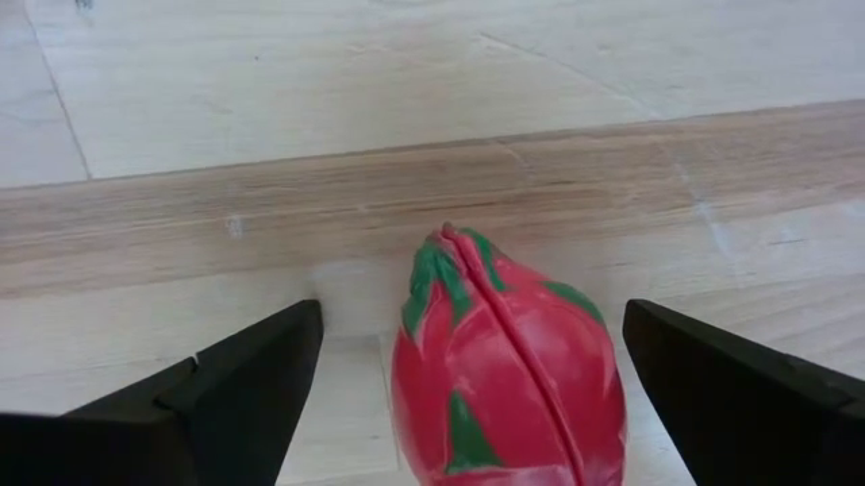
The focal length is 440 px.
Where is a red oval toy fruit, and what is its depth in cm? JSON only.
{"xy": [508, 397], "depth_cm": 7.3}
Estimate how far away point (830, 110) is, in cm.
10.2
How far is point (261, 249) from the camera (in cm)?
10.2
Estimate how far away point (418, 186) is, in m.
0.10
